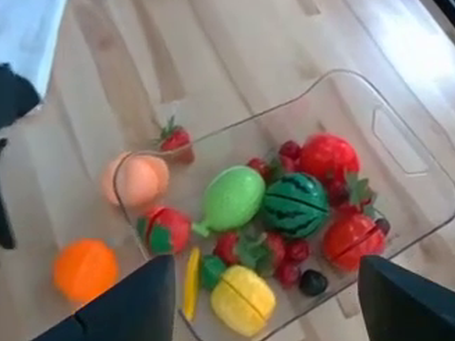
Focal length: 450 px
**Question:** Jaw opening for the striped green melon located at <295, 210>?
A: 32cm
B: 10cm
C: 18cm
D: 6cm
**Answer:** D: 6cm

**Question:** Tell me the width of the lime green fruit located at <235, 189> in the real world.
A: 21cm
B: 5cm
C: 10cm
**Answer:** B: 5cm

